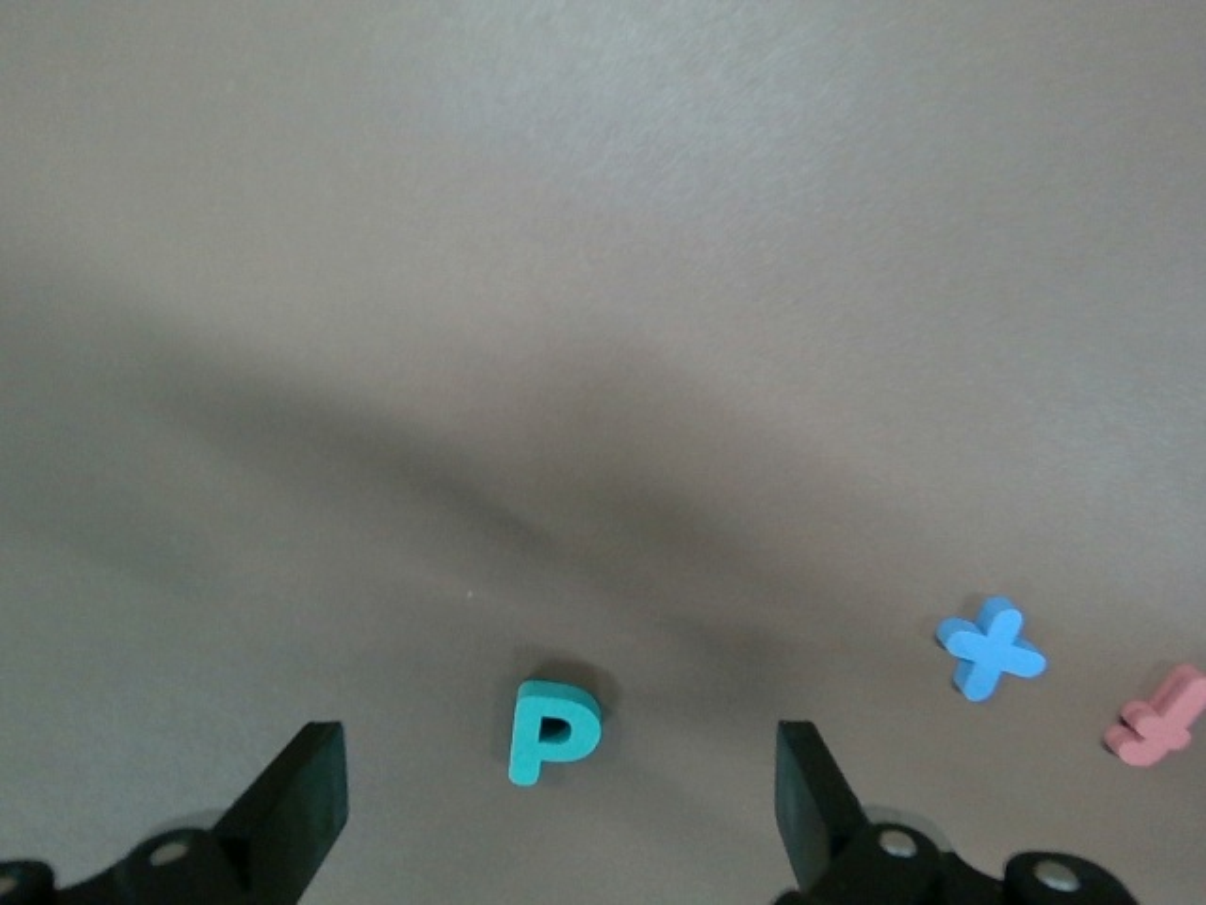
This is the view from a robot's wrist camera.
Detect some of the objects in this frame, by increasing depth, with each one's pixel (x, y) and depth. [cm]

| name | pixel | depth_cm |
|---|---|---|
| blue plus sign | [992, 647] | 20.3 |
| pink plastic piece | [1148, 730] | 21.1 |
| teal letter P | [553, 721] | 21.5 |

